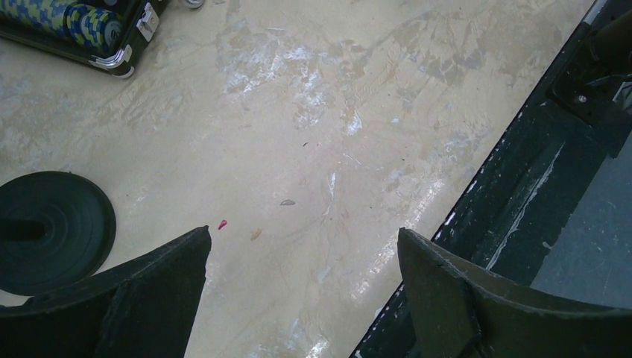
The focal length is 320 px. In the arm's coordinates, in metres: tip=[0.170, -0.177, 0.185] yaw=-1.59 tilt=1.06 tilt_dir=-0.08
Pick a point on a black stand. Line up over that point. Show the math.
Black stand: at (58, 221)
Where the gripper would land: (292, 244)
Offset right in the image: about -0.206 m
Offset up in the image: about 0.017 m
Image right, in the arm's axes = (cos(yaw), sin(yaw)) = (cos(-1.59), sin(-1.59)) = (-0.019, -1.000)
Image up, in the arm's axes = (-sin(yaw), cos(yaw)) = (1.000, -0.019)
Move = offset right * image right + offset up * image up = -0.206 * (-0.019, -1.000) + 0.017 * (1.000, -0.019) = (0.021, 0.206) m
Target = tip + move = (0.170, -0.177) + (0.021, 0.206) = (0.191, 0.029) m
Distance to move = sqrt(0.021^2 + 0.206^2) = 0.207 m
Lined up before moving (within 0.02 m)? 0.207 >= 0.02, so no
